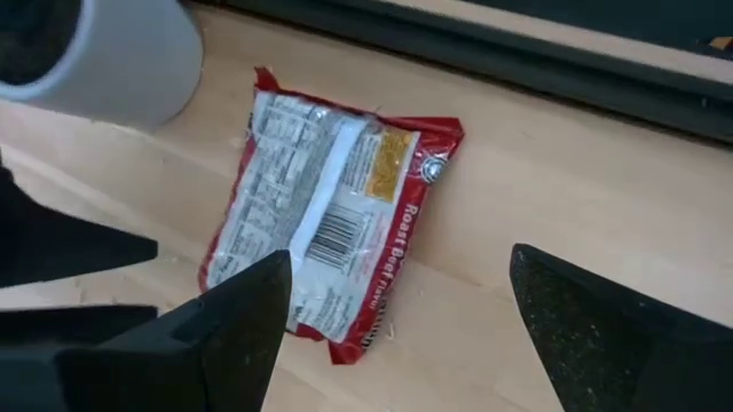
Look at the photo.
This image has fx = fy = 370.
How far does the camera sit from the white pot at (109,57)? Round it. Say it as you would aloud.
Answer: twenty centimetres
How far does the camera sit from pixel (186,308)? Round it. Say it as you would aloud.
Answer: seven centimetres
How far does the camera sit from the dark frame rail at (481,57)? Round it. Say it as you would aloud.
Answer: eighteen centimetres
